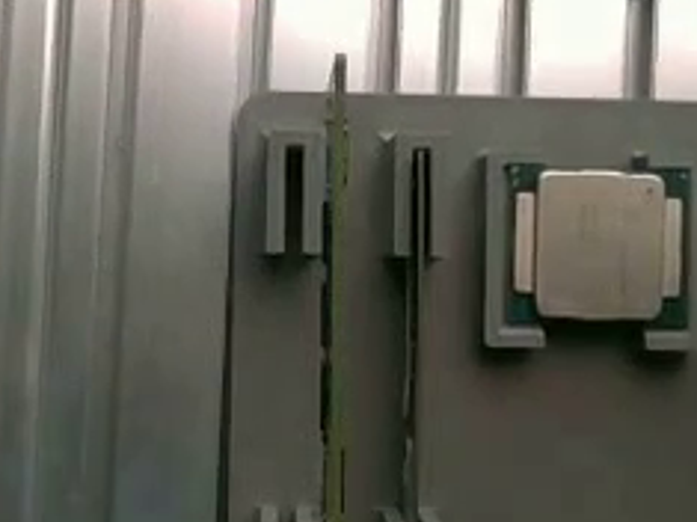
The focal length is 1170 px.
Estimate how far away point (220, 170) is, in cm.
35.8
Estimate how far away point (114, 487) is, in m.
0.35
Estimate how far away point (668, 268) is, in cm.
34.0
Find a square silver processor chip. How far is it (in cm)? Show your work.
Pixel: (603, 235)
Opposite edges: (605, 173), (605, 318)
Span in pixels = 318 - 173 = 145 px
Actual span ≈ 4.2 cm
Depth = focal length × actual span / span in pixels = 1170 × 4.2 / 145 = 33.9 cm
